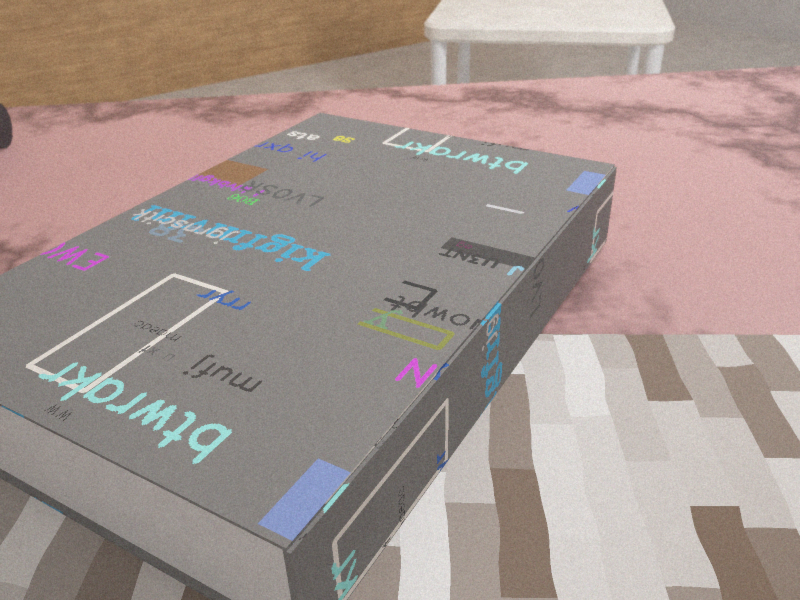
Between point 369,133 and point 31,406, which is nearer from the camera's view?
point 31,406

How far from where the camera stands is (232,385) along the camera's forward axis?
0.618 ft

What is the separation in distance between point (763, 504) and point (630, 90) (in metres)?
0.370

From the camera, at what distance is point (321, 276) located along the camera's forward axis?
0.764ft

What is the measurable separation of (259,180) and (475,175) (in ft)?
0.286

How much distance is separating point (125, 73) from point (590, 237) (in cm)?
249.4

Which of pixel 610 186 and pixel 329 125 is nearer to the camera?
pixel 610 186

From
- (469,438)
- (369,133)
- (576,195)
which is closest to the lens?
(469,438)

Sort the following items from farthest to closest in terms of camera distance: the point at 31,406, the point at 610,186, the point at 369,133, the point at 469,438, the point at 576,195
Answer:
1. the point at 369,133
2. the point at 610,186
3. the point at 576,195
4. the point at 469,438
5. the point at 31,406

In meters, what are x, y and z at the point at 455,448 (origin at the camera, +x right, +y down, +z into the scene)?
(0.016, 0.044, 0.216)

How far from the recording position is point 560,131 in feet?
1.449

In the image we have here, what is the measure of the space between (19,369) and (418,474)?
110mm

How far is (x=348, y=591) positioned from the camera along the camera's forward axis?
0.175 metres

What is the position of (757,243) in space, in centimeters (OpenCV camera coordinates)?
(15.5, -2.5, 32.0)

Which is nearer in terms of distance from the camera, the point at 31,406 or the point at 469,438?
the point at 31,406

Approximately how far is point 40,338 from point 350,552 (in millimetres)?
109

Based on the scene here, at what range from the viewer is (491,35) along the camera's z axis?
130.4 centimetres

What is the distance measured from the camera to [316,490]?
158 mm

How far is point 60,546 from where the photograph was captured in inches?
7.53

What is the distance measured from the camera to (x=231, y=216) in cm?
27.1

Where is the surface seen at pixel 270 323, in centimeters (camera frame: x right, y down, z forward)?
(-3.7, 0.7, 21.2)

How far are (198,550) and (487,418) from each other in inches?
3.75

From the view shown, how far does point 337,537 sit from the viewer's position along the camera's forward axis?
16.2cm
